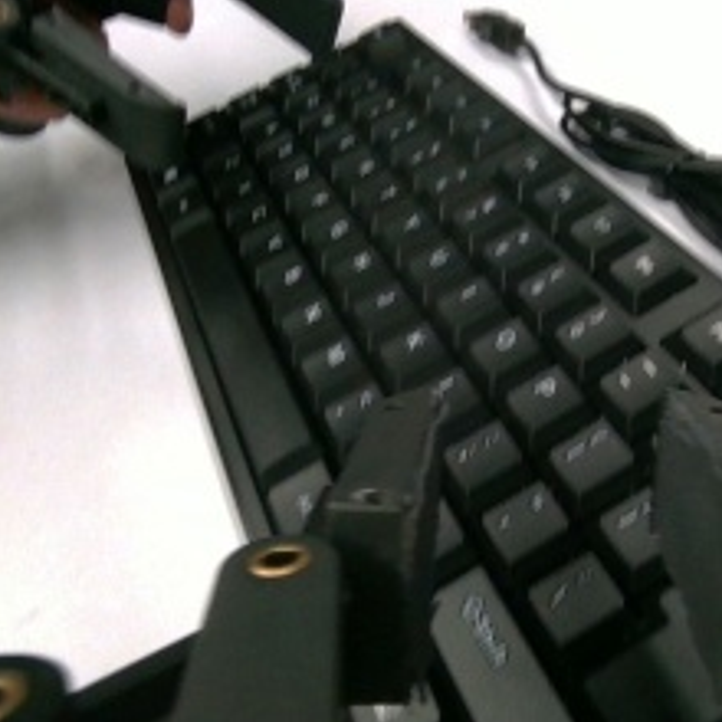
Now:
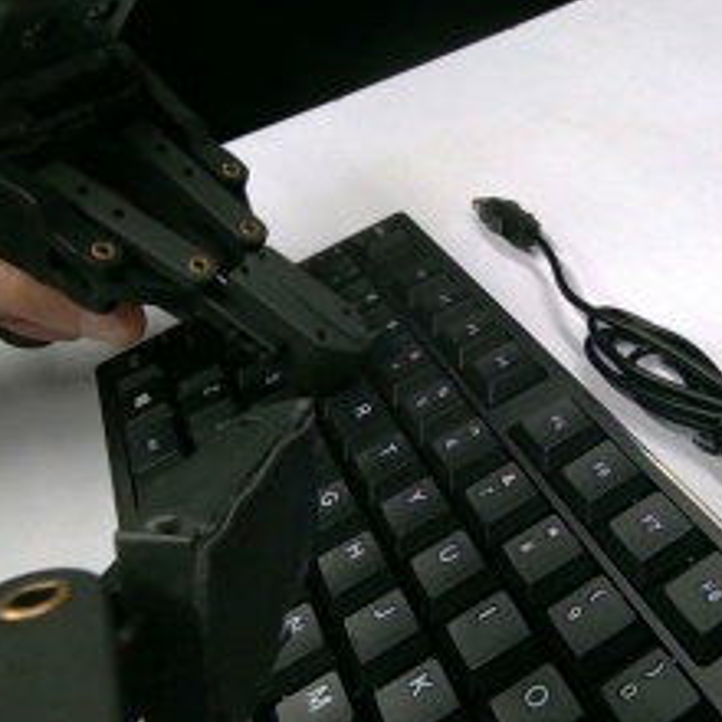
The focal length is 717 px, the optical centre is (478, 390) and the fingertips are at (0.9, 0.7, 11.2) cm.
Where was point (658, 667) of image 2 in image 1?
[595, 317]
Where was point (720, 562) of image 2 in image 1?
[654, 245]
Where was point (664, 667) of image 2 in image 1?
[602, 316]
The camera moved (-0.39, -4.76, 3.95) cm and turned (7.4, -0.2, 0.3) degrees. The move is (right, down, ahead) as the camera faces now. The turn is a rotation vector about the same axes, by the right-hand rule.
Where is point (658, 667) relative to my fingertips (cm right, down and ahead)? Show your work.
Same point in image 1: (595, 317)
Lens distortion: small
With the camera's turn undone = (595, 317) rotated by (-7.4, 0.2, -0.3) degrees = (597, 409)
Parallax in y = 409 - 667 = -258 px
Pixels from centre = 409 - 390 = 19 px
Depth = (focal length · move down - pixels from centre · move ahead) / parallax = (717 · (-4.76) - 19 · 3.95) / (-258) = (-3412.92 - 75.05) / (-258) = -3487.97 / (-258) = 13.5 cm
Right of the camera = (x - centre x) · depth / focal length = (658 - 478) · 13.5 / 717 = 3.4 cm
Down from the camera = (y - centre y) · depth / focal length = (667 - 390) · 13.5 / 717 = 5.2 cm
Offset = (right, down, depth) - fingertips = (3.4, 5.2, 13.5) - (0.9, 0.7, 11.2) = (2.5, 4.5, 2.3) cm
Between the fingers? no
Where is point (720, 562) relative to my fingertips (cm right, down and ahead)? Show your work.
Same point in image 1: (654, 245)
Lens distortion: small
With the camera's turn undone = (654, 245) rotated by (-7.4, 0.2, -0.3) degrees = (653, 338)
Parallax in y = 338 - 562 = -224 px
Pixels from centre = 338 - 390 = -52 px
Depth = (focal length · move down - pixels from centre · move ahead) / parallax = (717 · (-4.76) - (-52) · 3.95) / (-224) = (-3412.92 - (-205.4)) / (-224) = -3207.52 / (-224) = 14.3 cm
Right of the camera = (x - centre x) · depth / focal length = (720 - 478) · 14.3 / 717 = 4.8 cm
Down from the camera = (y - centre y) · depth / focal length = (562 - 390) · 14.3 / 717 = 3.4 cm
Offset = (right, down, depth) - fingertips = (4.8, 3.4, 14.3) - (0.9, 0.7, 11.2) = (3.9, 2.7, 3.1) cm
Between the fingers? no
